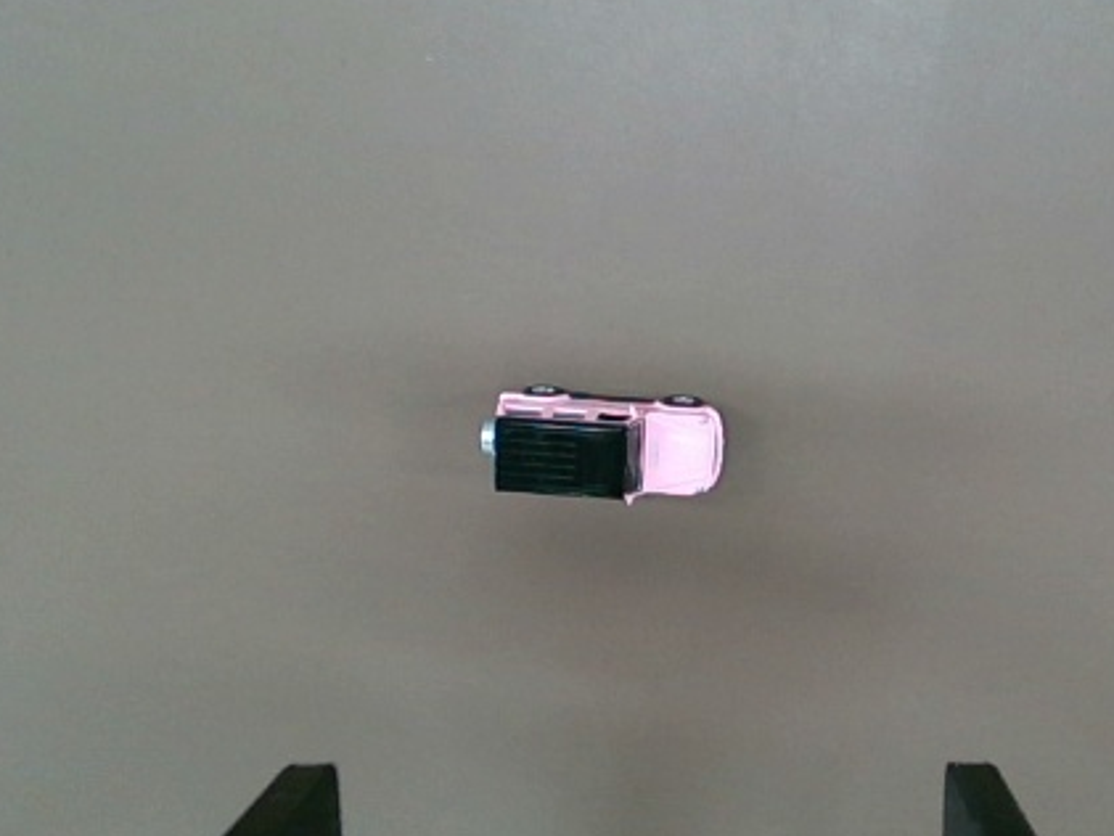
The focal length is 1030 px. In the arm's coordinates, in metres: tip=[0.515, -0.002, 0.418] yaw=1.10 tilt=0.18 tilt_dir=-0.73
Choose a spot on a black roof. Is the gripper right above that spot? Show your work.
Black roof: at (557, 459)
Where the gripper would land: (725, 309)
Gap right in the picture ≈ -0.090 m
Gap up in the picture ≈ -0.070 m
Picture right, in the arm's axes = (cos(yaw), sin(yaw)) = (cos(1.10), sin(1.10)) = (0.454, 0.891)
Picture up, in the arm's axes = (-sin(yaw), cos(yaw)) = (-0.891, 0.454)
Move = gap right × picture right + gap up × picture up = -0.090 × (0.454, 0.891) + (-0.070) × (-0.891, 0.454) = (0.022, -0.112) m
Target = tip + move = (0.515, -0.002) + (0.022, -0.112) = (0.537, -0.114) m
Length of the move = √(0.022² + (-0.112)²) = 0.114 m
Lined up (within 0.02 m)? 0.114 ≥ 0.02, so no
